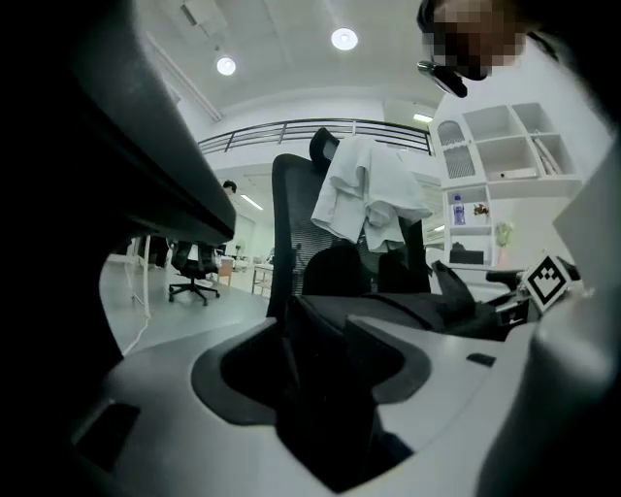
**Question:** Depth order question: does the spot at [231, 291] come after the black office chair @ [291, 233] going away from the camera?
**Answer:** yes

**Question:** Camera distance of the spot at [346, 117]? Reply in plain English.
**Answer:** The camera is 2.49 m from the spot at [346, 117].

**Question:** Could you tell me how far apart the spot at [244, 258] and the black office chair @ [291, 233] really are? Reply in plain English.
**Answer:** Roughly 6.40 m in a straight line.

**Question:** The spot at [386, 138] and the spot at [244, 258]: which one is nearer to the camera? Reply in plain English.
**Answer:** Looks like the spot at [386, 138].

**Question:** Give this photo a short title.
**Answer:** White Cloth Over an Office Chair

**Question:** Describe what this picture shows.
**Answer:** A wide-angle view from a gripper shows a bright, white room with a black mesh chair that has a white cloth hung over it, shelves on the right, a railing above, and part of a person's blurred-out face at the top.

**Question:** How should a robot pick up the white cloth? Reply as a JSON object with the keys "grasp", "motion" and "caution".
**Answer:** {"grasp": "pinch a fold of the fabric near the top of the chair", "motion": "lift it straight up until it clears the chair back, then move away", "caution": "avoid catching the headrest or dragging the chair along"}

